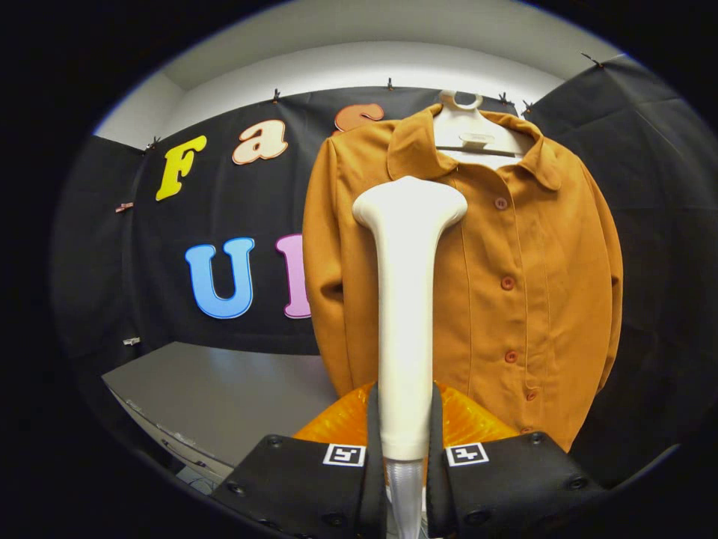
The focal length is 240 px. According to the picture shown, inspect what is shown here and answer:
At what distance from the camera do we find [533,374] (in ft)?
0.69

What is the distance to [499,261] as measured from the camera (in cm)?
23.5

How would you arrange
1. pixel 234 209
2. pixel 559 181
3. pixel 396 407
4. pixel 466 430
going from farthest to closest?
pixel 234 209, pixel 559 181, pixel 396 407, pixel 466 430

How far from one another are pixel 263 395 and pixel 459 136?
0.47 metres

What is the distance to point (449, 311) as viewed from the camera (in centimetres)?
24.2

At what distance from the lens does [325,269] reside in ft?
0.85

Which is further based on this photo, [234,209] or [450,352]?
[234,209]

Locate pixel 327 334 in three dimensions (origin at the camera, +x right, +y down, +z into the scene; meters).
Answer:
(-0.036, 0.079, 0.254)

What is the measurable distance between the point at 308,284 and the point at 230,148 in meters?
0.94

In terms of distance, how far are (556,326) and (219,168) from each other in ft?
3.74

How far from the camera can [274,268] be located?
80.6 cm

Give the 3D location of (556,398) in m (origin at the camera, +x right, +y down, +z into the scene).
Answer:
(0.250, 0.199, 0.199)

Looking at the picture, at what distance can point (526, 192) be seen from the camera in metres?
0.23

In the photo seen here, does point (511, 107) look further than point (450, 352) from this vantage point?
Yes

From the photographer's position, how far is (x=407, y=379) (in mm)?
111

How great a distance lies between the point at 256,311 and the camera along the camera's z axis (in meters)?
0.81

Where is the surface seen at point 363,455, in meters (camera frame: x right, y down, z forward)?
(-0.003, 0.073, 0.061)

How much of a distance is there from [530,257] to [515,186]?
9.9 centimetres

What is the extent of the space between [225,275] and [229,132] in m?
0.70

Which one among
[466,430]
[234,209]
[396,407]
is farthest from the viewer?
[234,209]

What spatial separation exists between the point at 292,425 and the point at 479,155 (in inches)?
16.67

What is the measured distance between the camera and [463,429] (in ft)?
0.25

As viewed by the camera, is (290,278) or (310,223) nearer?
(310,223)
